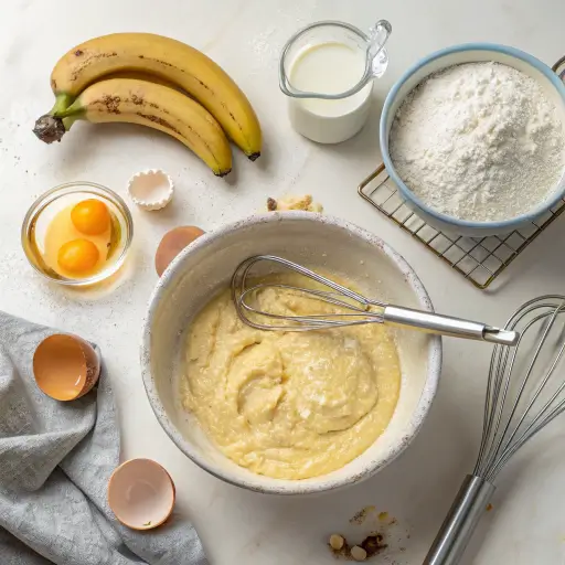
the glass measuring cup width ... 77 millimeters
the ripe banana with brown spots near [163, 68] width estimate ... 32 millimeters
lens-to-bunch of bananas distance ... 1016 millimeters
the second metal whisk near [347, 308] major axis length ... 217 millimeters
